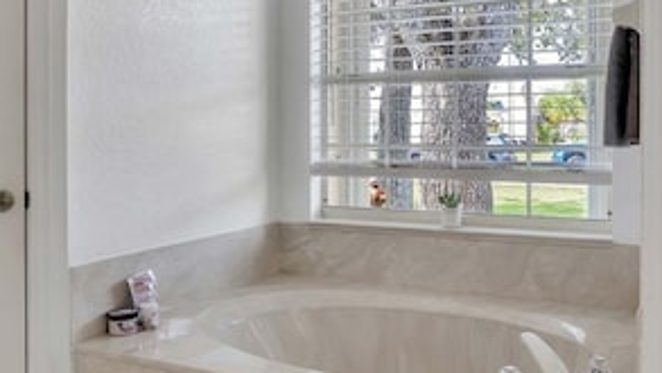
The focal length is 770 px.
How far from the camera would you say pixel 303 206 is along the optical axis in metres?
3.43

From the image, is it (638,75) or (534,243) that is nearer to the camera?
(638,75)

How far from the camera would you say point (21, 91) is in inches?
95.7

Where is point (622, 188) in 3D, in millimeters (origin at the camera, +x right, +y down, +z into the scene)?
(1055, 7, 2720)

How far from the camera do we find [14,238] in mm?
2441

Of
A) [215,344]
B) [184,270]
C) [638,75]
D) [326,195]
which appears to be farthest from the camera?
[326,195]

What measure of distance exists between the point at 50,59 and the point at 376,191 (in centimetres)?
148

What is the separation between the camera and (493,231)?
3.01m

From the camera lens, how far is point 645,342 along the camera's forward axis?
1.72m

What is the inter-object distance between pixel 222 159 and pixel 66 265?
84cm

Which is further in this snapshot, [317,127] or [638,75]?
[317,127]

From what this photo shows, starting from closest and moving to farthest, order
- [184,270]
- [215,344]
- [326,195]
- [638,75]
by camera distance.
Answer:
[638,75]
[215,344]
[184,270]
[326,195]

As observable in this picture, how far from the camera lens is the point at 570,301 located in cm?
281

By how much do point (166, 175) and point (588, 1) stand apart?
1.70 meters

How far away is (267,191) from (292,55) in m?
0.62

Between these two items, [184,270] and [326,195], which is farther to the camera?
[326,195]

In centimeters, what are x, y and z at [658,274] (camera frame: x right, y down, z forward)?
(73, 19, 168)

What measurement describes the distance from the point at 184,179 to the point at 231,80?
50cm

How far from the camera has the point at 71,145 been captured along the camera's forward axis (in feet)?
8.17

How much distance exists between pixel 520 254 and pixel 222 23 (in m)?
1.49

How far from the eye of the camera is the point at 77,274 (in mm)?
2537

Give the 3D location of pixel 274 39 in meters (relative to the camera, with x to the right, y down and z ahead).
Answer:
(-0.25, -0.66, 3.44)

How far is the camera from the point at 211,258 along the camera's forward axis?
10.1 ft
